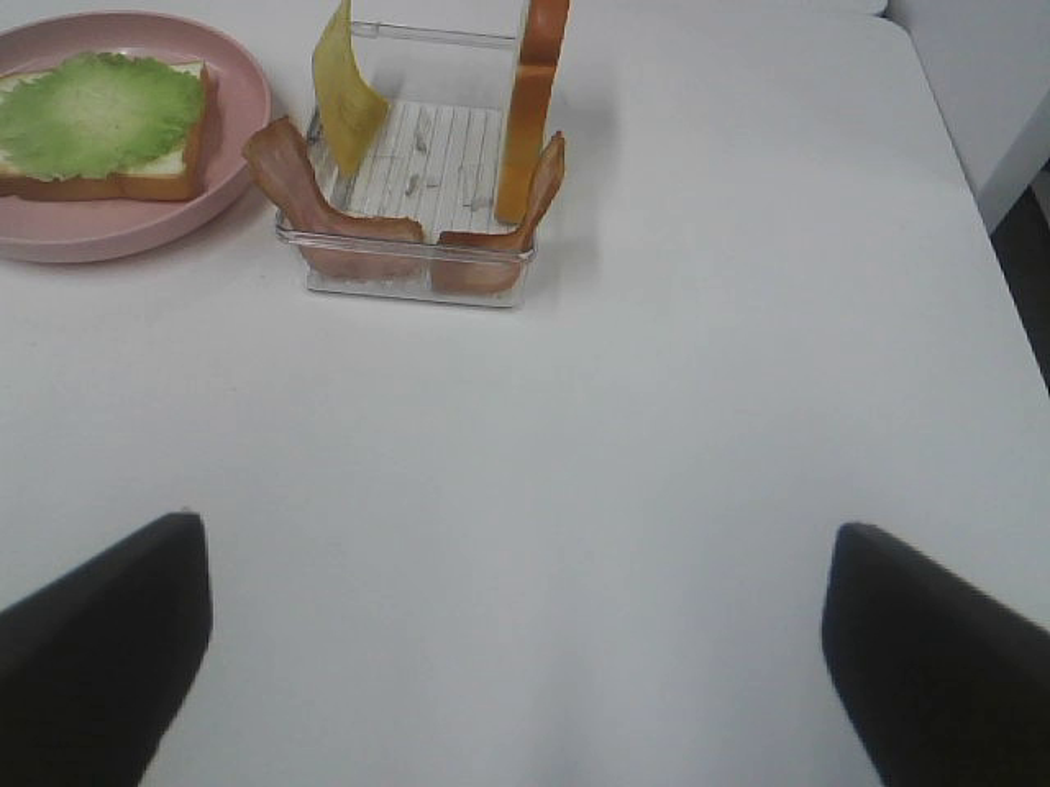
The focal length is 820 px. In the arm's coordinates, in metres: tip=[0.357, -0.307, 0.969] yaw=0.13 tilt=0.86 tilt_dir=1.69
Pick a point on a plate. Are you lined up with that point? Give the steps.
Plate: at (107, 228)
Where the gripper would land, going straight down: (503, 724)
Error right in the picture ≈ -0.220 m
Error up in the picture ≈ 0.253 m
Picture right, in the arm's axes = (cos(yaw), sin(yaw)) = (cos(0.13), sin(0.13)) = (0.992, 0.130)
Picture up, in the arm's axes = (-sin(yaw), cos(yaw)) = (-0.130, 0.992)
Move = error right * picture right + error up * picture up = -0.220 * (0.992, 0.130) + 0.253 * (-0.130, 0.992) = (-0.251, 0.222) m
Goal = tip + move = (0.357, -0.307) + (-0.251, 0.222) = (0.106, -0.085) m
Distance to move = sqrt((-0.251)^2 + 0.222^2) = 0.335 m
Lined up (within 0.02 m)? 0.335 >= 0.02, so no
